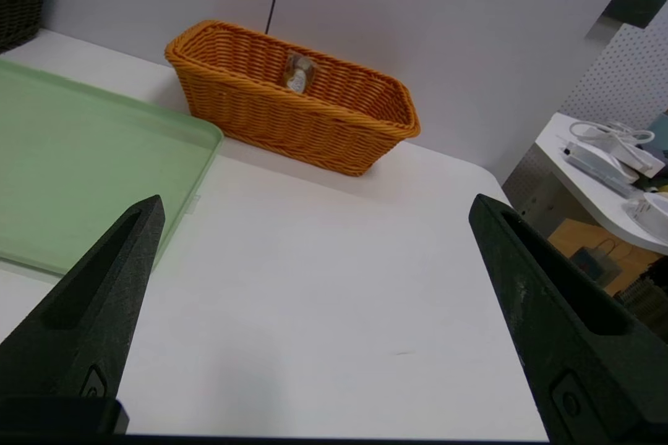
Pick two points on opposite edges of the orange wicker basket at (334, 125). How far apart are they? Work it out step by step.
Actual size ~ 26.2 cm
Edges: (168, 60), (406, 137)
Size in the image = sqrt((406 - 168)**2 + (137 - 60)**2) = 250 px
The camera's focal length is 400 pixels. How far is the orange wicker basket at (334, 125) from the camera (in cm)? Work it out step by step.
Depth = focal length * actual size / size in the image = 400 * 26.2 / 250 = 41.9 cm
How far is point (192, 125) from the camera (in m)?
0.478
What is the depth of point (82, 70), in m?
0.527
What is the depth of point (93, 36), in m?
0.598
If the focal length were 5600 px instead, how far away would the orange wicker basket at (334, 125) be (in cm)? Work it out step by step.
Depth = focal length * actual size / size in the image = 5600 * 26.2 / 250 = 586.9 cm
